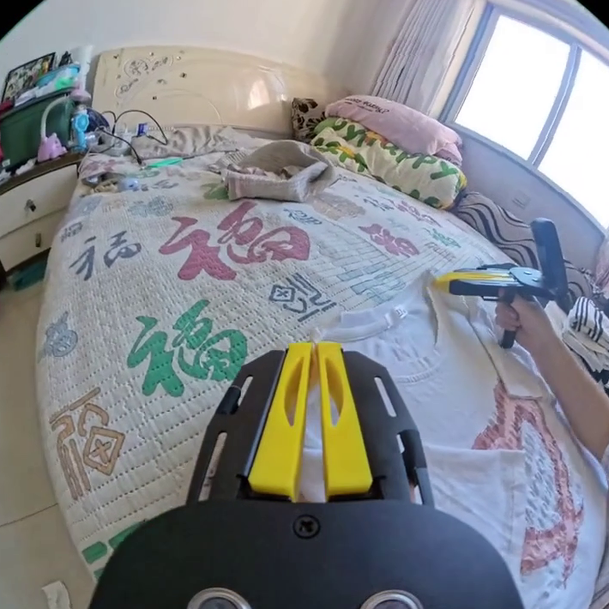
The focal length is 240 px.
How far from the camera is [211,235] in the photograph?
363 mm

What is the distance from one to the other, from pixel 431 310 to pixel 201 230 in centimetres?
38.0

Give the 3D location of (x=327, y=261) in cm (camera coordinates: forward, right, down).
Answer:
(35.3, 3.3, -6.4)

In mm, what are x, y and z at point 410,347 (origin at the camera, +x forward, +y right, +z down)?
(253, 120, 47)

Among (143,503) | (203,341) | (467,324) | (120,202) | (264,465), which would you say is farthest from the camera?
(120,202)

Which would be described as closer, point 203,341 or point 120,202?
point 203,341

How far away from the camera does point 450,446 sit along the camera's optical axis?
0.559 feet

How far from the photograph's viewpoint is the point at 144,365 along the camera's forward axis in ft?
0.596

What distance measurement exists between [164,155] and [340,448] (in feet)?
3.448

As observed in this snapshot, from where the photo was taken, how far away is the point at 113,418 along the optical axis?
0.141 m

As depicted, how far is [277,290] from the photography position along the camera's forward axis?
0.283 meters

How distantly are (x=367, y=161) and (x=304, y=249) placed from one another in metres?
1.136

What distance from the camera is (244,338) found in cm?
22.5

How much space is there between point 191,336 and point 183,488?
0.445 feet

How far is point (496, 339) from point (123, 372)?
49.8 centimetres

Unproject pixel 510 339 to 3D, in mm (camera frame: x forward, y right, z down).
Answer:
(291, 324, 44)

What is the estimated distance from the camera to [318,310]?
269mm

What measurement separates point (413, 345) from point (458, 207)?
1387mm

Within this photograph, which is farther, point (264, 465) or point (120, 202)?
point (120, 202)

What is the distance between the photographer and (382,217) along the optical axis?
60.8 centimetres

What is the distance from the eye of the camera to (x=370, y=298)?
308 mm

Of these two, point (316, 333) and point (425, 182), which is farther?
point (425, 182)

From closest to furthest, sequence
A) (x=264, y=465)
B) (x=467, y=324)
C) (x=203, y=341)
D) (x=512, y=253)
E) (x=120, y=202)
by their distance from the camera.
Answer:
(x=264, y=465) → (x=203, y=341) → (x=467, y=324) → (x=120, y=202) → (x=512, y=253)
